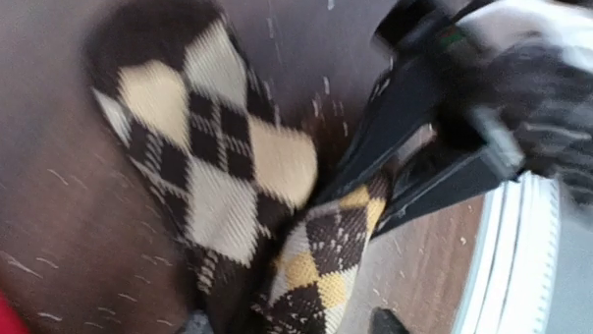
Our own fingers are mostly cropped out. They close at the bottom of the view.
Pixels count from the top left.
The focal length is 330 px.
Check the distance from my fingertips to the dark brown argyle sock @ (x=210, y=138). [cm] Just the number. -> 9.6
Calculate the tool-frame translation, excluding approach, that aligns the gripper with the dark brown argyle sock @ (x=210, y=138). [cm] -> left 4.0, up 2.9
